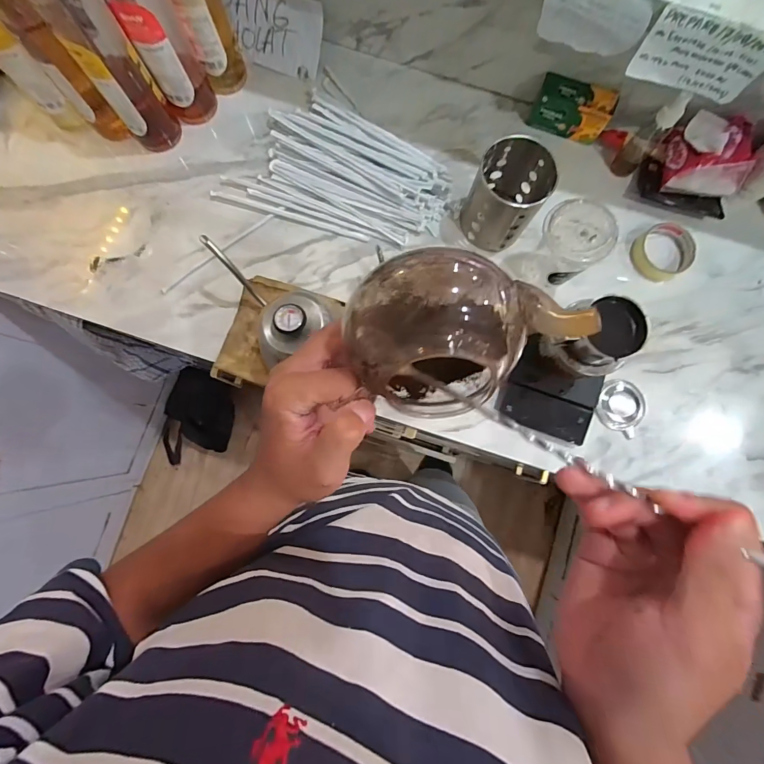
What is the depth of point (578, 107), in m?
0.608
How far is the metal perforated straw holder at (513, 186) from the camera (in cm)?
57.9
